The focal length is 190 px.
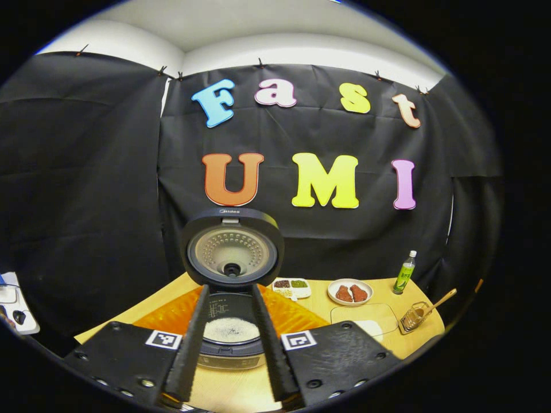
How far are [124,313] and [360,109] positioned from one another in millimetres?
1479

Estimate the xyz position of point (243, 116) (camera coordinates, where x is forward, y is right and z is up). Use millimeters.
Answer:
(864, -150, 552)

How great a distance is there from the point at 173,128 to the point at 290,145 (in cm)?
66.5

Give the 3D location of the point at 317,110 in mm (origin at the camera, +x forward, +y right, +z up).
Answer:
(848, 251, 573)

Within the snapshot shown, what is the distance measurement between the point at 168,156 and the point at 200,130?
24.3 centimetres

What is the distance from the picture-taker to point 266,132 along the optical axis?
2.884ft

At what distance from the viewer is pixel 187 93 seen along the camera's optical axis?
2.724ft

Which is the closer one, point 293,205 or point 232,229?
point 232,229

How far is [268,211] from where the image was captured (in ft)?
2.956

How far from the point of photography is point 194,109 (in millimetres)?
847

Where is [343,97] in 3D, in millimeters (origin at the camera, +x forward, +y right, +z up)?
(822, 430, 692)

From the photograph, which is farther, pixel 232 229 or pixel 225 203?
pixel 225 203

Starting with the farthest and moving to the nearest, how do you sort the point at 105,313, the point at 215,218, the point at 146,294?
the point at 146,294, the point at 105,313, the point at 215,218

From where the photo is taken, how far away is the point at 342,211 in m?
0.894

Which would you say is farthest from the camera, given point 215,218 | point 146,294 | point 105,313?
point 146,294

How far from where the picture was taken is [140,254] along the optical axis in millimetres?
743

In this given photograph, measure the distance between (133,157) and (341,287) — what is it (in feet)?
3.956

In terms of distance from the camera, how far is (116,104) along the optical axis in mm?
502

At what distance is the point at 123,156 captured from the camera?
628 millimetres

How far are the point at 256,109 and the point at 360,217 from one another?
0.839 m

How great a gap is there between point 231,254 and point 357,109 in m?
1.036

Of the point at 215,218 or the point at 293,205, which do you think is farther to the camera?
the point at 293,205

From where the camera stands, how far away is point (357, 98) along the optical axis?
81.5 cm
